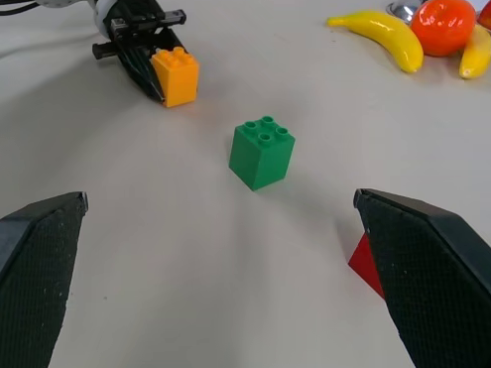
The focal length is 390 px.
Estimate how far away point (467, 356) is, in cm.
6.3
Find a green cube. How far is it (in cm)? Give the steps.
Location: (262, 145)
Opposite edges: (250, 188), (270, 116)
Span in pixels = √((270 − 250)² + (188 − 116)²) = 75 px
True span ≈ 5.5 cm
Distance from the camera = focal length × true span ÷ span in pixels = 390 × 5.5 ÷ 75 = 28.6 cm
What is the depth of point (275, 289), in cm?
23.4
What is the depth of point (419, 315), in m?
0.074
